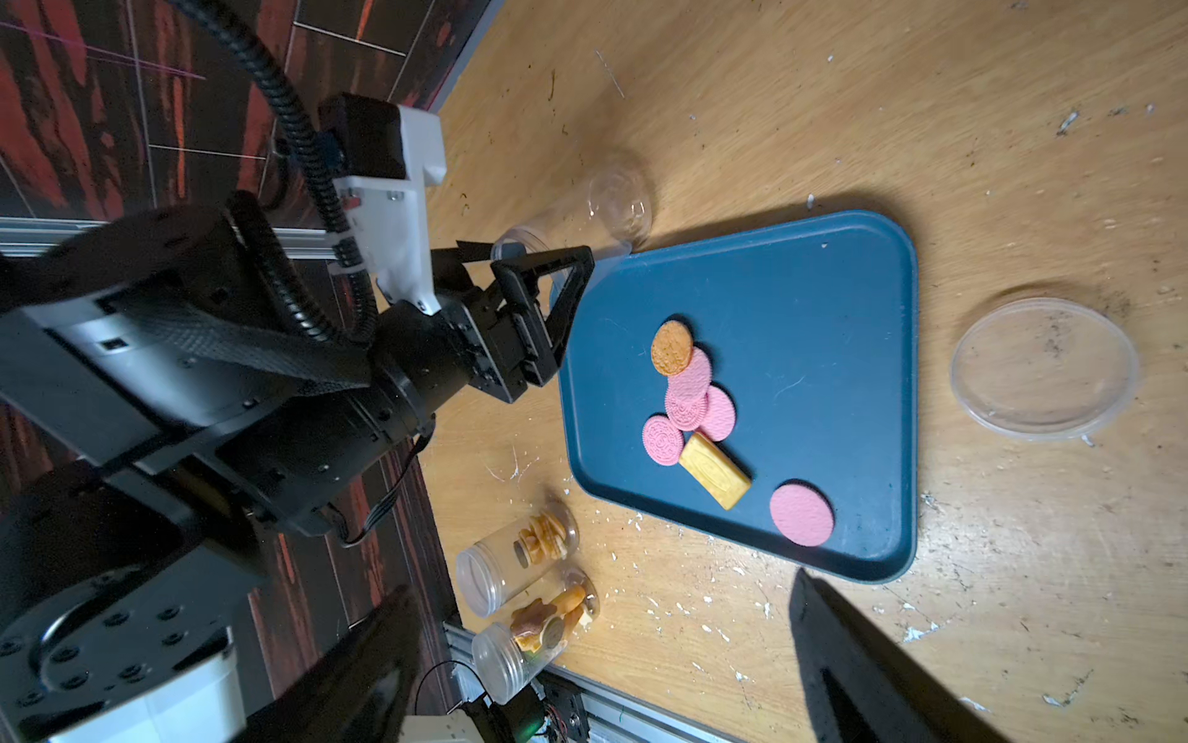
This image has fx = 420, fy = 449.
**Which would turn out longer in real life, the upended jar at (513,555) or the blue tray at (798,305)?
Options: the upended jar | the blue tray**
the blue tray

**To get to the blue tray at (798,305), which way along the depth axis does the upended jar move, closer to the camera or farther from it?
Options: farther | closer**
closer

**When the upended jar is moved to the blue tray at (798,305), is the motion up or down in the image?
Options: down | up**
up

**Moving the upended jar toward the tan round: up or down, as seen in the picture?
Options: down | up**
up

**Taking the upended jar as reference, does the blue tray at (798,305) lie to the right or left of it in the picture?
Options: right | left**
right

